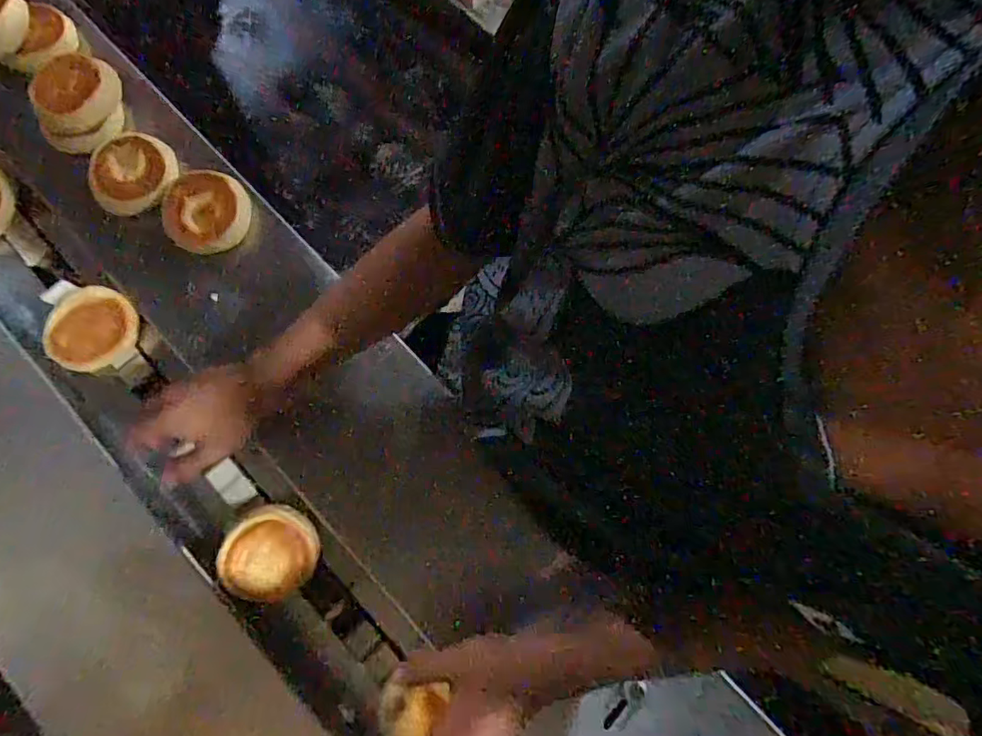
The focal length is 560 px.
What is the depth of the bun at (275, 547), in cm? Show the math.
Edge pixels: (217, 553), (320, 553)
Actual size ≈ 9.3 cm
Size in the image = 320 - 217 = 103 px
Distance = focal length · actual size / size in the image = 560 · 9.3 / 103 = 50.6 cm
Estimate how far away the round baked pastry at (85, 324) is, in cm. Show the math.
Edge pixels: (43, 329), (139, 329)
Actual size ≈ 9.6 cm
Size in the image = 139 - 43 = 96 px
Distance = focal length · actual size / size in the image = 560 · 9.6 / 96 = 56.0 cm
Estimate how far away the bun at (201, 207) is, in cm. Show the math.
Edge pixels: (160, 212), (253, 212)
Actual size ≈ 9.1 cm
Size in the image = 253 - 160 = 93 px
Distance = focal length · actual size / size in the image = 560 · 9.1 / 93 = 54.8 cm
